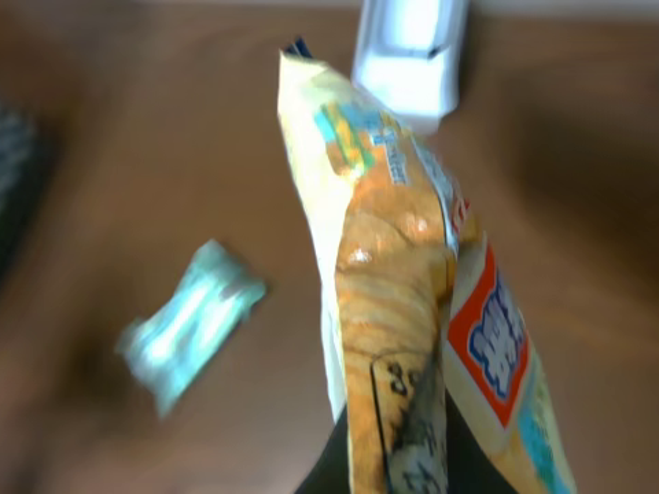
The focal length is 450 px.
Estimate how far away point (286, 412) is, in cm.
39.6
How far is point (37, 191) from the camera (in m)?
0.52
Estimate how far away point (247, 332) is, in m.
0.42
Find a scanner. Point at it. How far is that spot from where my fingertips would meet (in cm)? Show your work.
Where the fingertips would meet: pixel (389, 408), depth ~ 9.5 cm
Scanner: pixel (408, 48), depth ~ 39.4 cm
Ahead = object depth - fingertip depth = 39.4 - 9.5 = 29.9 cm
Right of the fingertips ~ 1.7 cm
Down from the fingertips ~ -20.9 cm
Straight-line distance = sqrt(ahead**2 + right**2 + down**2) = sqrt(29.9**2 + 1.7**2 + (-20.9)**2) = 36.5 cm
